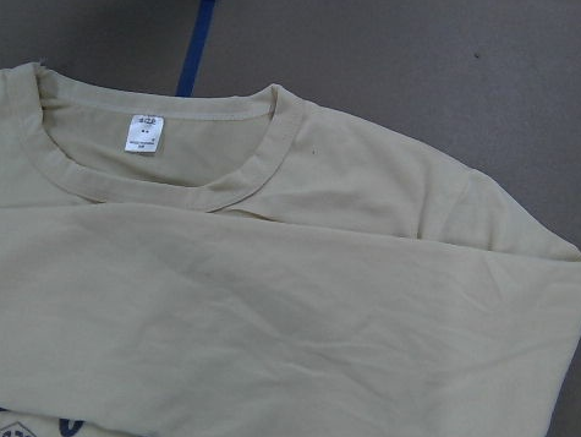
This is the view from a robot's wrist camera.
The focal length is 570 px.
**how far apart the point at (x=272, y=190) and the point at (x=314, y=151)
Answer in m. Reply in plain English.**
Estimated: 0.037 m.

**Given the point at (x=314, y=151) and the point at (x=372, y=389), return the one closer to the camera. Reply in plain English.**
It looks like the point at (x=372, y=389) is nearer.

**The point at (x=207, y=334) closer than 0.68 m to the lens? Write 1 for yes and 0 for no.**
1

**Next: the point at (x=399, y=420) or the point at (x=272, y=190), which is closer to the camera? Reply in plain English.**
The point at (x=399, y=420) is the nearer one.

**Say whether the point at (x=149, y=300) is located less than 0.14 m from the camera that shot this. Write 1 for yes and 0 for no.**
0

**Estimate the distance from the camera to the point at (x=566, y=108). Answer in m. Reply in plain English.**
It's roughly 0.358 m from the lens.

